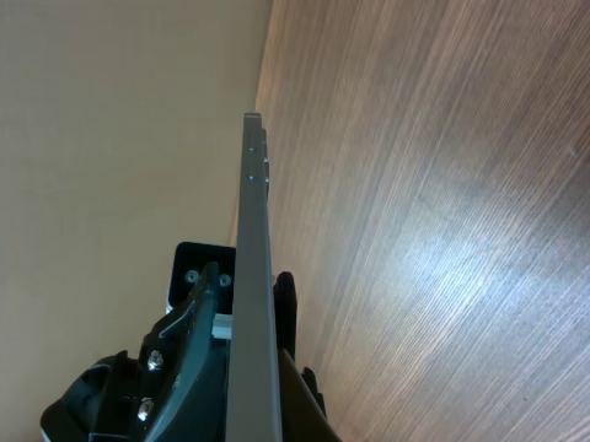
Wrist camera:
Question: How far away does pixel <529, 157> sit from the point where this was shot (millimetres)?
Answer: Approx. 354 millimetres.

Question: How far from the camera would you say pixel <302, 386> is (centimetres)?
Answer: Approx. 7.2 centimetres.

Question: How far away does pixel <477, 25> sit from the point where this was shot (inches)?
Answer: Approx. 14.0 inches.

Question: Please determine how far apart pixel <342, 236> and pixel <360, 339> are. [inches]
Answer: Approx. 5.8 inches.

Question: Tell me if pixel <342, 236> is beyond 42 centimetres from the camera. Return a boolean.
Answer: True

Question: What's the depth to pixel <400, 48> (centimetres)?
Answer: Approx. 41.1 centimetres.

